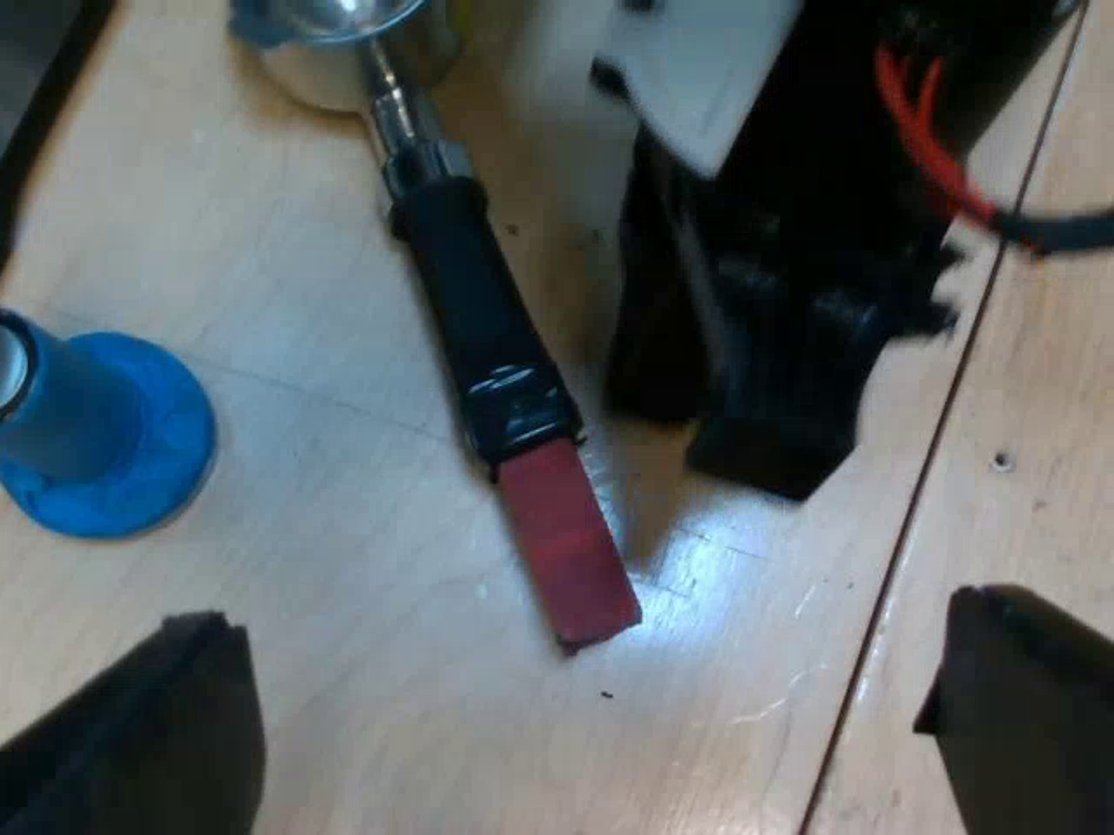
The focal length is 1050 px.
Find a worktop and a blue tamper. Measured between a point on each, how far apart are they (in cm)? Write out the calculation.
Worktop: at (261, 261), depth ≈ 27.9 cm
Blue tamper: at (96, 427), depth ≈ 22.7 cm
Offset in the image plane ≈ 4.9 cm
Depth offset = 27.9 - 22.7 = 5.2 cm
Distance = √(offset in the image plane² + depth offset²) = √(4.9² + 5.2²) = 7.1 cm
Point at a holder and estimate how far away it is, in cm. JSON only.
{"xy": [409, 131], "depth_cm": 26.9}
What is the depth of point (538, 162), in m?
0.286
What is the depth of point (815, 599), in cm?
26.4
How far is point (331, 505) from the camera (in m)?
0.267
